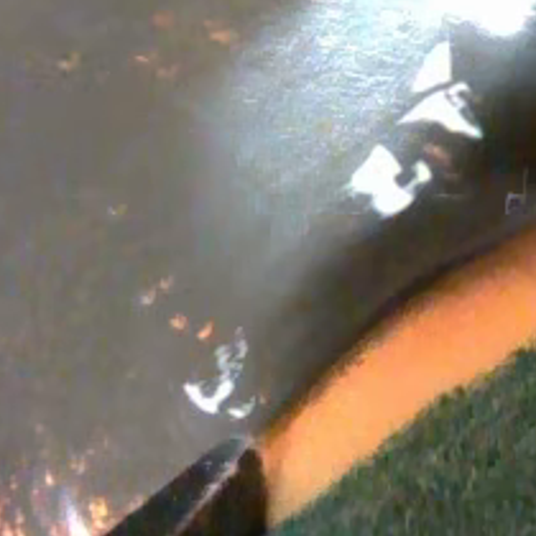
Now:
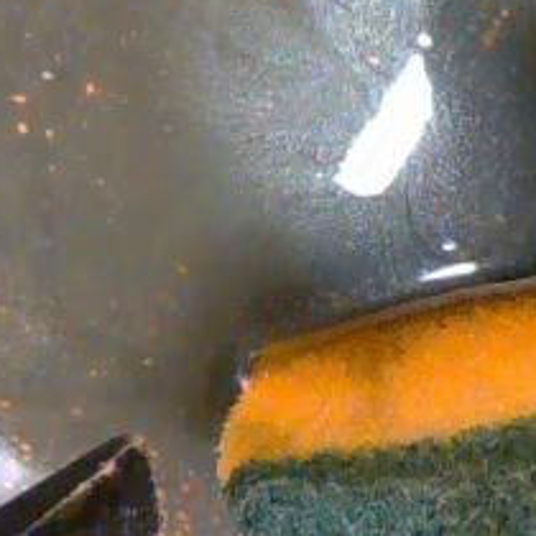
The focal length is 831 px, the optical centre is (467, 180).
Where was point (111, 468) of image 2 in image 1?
on the gripper
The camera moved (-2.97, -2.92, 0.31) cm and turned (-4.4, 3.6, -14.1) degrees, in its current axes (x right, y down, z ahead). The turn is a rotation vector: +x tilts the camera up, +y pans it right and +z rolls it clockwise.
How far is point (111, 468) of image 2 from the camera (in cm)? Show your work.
In image 1: it moves with the camera, so can't triangulate
Depth by eye ~ 8.5 cm
